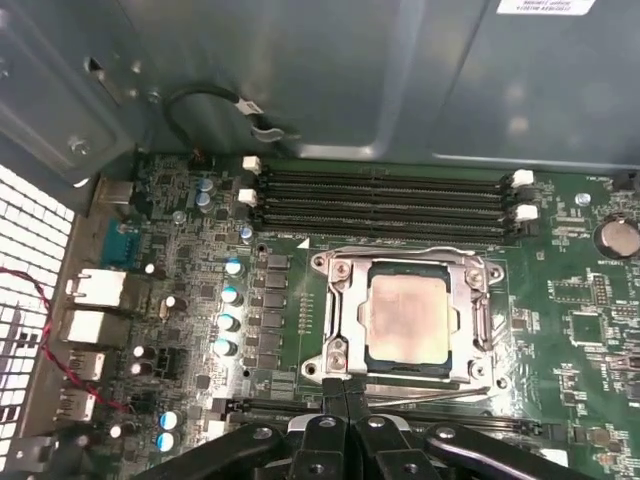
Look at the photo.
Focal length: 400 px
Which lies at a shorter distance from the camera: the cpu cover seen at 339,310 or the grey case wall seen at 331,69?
the grey case wall
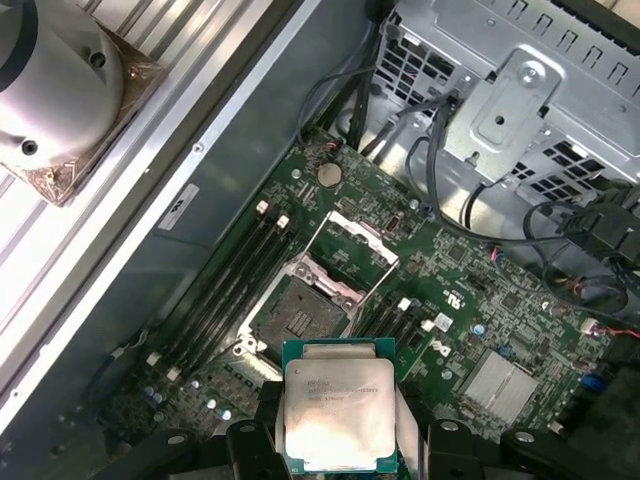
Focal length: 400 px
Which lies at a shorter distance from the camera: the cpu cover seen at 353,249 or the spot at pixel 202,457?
the spot at pixel 202,457
